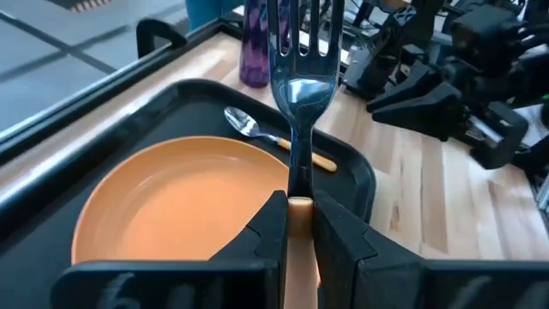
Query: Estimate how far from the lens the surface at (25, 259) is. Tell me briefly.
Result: The surface at (25, 259) sits about 25.5 cm away.
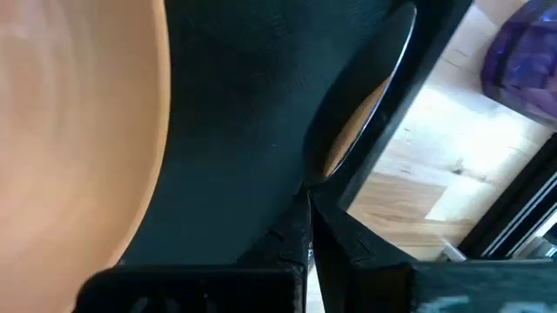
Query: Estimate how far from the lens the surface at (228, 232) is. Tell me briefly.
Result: The surface at (228, 232) sits about 15.6 cm away.
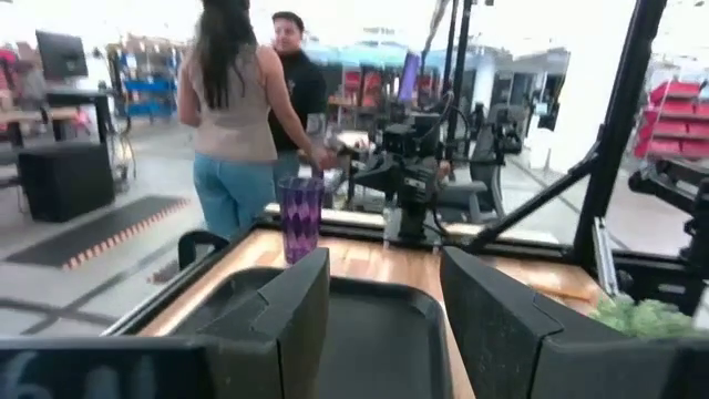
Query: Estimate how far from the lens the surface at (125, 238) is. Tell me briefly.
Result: The surface at (125, 238) sits about 271.9 cm away.
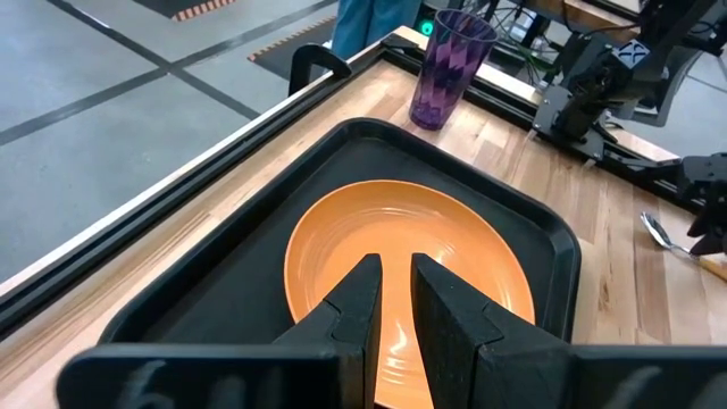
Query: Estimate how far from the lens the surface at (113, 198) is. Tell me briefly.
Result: The surface at (113, 198) sits about 134.9 cm away.
